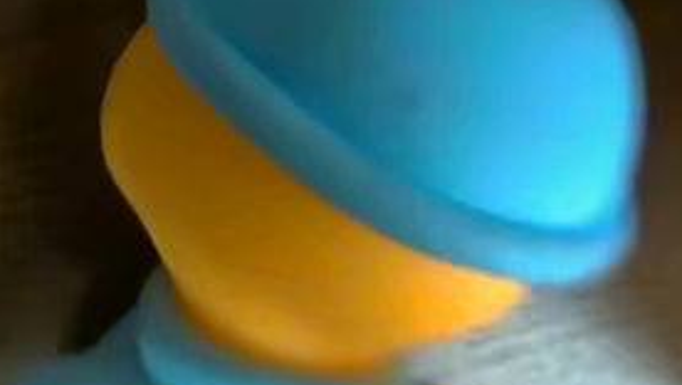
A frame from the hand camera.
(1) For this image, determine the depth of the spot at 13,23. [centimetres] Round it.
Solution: 10 centimetres
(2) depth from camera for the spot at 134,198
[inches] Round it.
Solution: 3 inches
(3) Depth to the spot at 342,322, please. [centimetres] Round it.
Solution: 8 centimetres
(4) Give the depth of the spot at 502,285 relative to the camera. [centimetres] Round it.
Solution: 8 centimetres
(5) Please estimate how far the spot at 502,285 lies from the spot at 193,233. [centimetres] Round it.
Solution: 3 centimetres
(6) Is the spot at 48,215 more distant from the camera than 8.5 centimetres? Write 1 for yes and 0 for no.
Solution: 1
